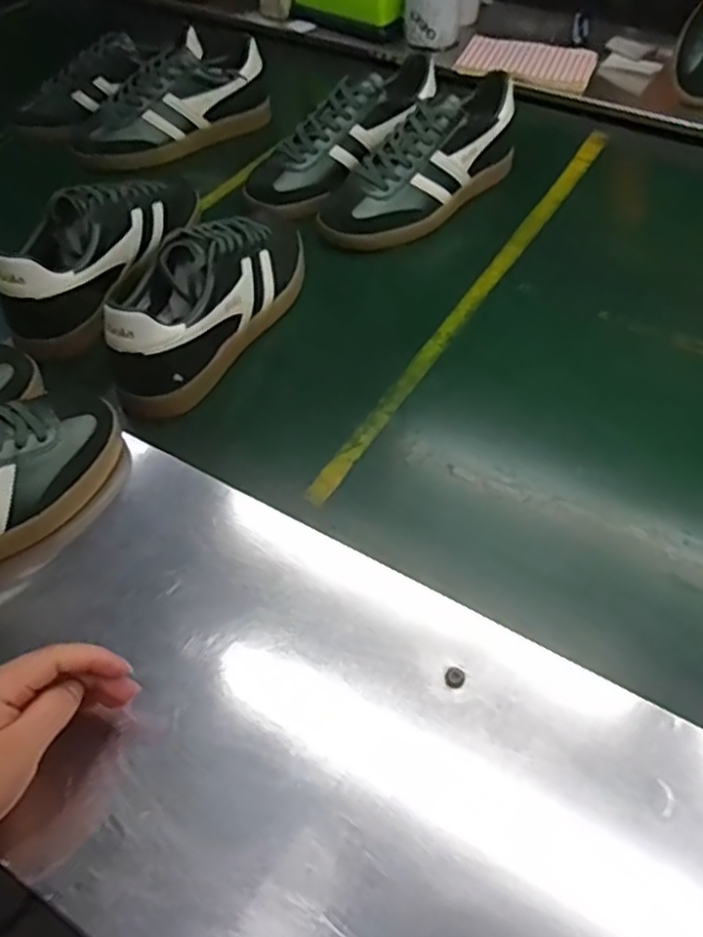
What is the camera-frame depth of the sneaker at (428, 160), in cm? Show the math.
Edges: (326, 238), (514, 96)
True size parallel to the image plane ≈ 26.6 cm
Size in the image = √((514 - 326)² + (238 - 96)²) = 236 px
Focal length ≈ 690 px
Depth = focal length × true size / size in the image = 690 × 26.6 / 236 = 77.8 cm
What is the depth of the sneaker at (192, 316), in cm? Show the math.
Edges: (288, 222), (119, 401)
True size parallel to the image plane ≈ 22.4 cm
Size in the image = √((288 - 119)² + (401 - 222)²) = 246 px
Depth = focal length × true size / size in the image = 690 × 22.4 / 246 = 62.8 cm
